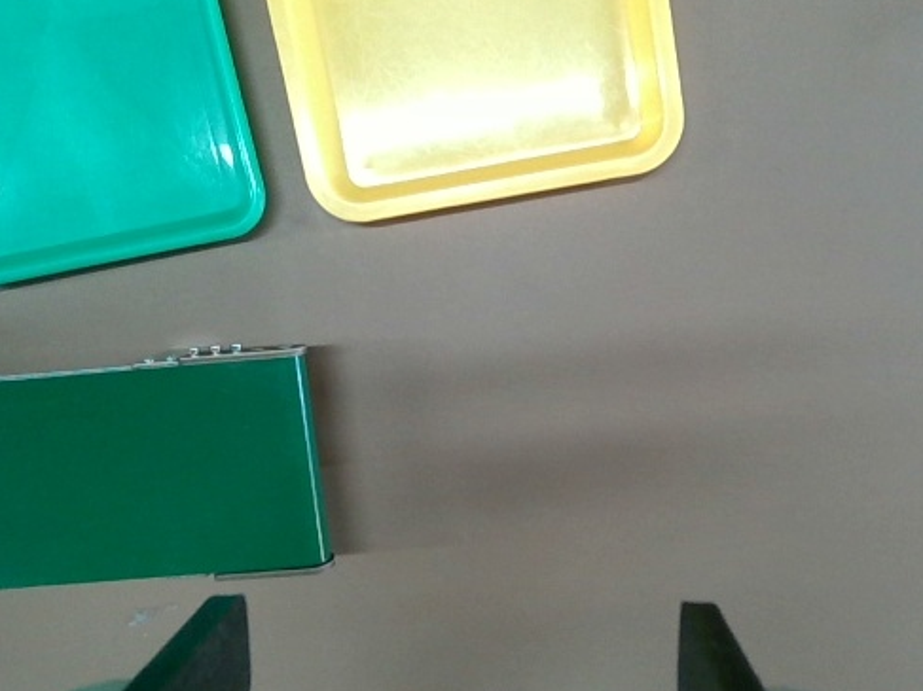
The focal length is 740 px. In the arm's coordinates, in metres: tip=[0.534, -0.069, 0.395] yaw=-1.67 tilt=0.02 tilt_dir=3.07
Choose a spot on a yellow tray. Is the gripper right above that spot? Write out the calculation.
Yellow tray: pixel (478, 42)
Where the gripper would land: (498, 359)
Offset right in the image: about -0.011 m
Offset up in the image: about 0.226 m
Image right, in the arm's axes = (cos(yaw), sin(yaw)) = (cos(-1.67), sin(-1.67)) = (-0.099, -0.995)
Image up, in the arm's axes = (-sin(yaw), cos(yaw)) = (0.995, -0.099)
Move = offset right * image right + offset up * image up = -0.011 * (-0.099, -0.995) + 0.226 * (0.995, -0.099) = (0.226, -0.011) m
Target = tip + move = (0.534, -0.069) + (0.226, -0.011) = (0.760, -0.080) m
Distance to move = sqrt(0.226^2 + (-0.011)^2) = 0.226 m
Lined up (within 0.02 m)? 0.226 >= 0.02, so no
